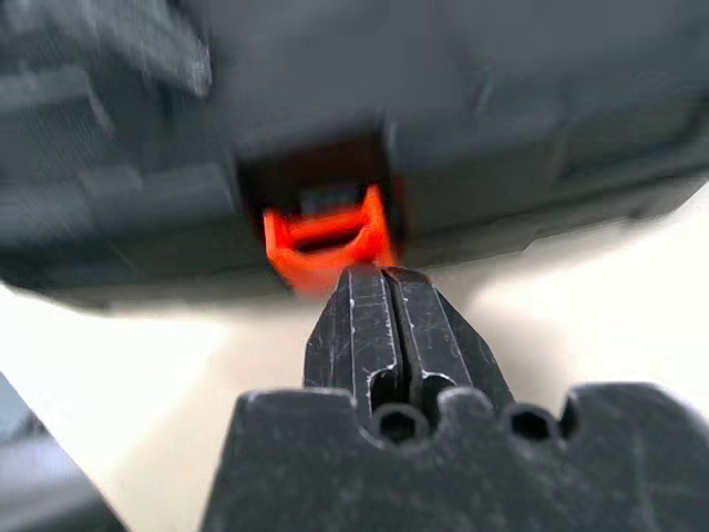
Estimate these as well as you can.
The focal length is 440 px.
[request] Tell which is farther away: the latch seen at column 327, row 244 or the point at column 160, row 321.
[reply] The point at column 160, row 321
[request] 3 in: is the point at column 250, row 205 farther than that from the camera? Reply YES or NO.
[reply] YES
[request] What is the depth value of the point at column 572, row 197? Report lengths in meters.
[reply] 0.104 m
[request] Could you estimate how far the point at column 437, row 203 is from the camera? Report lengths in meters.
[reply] 0.098 m
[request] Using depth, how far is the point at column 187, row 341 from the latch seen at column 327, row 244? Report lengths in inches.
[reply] 3.0 in
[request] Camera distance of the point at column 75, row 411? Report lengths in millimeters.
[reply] 150 mm
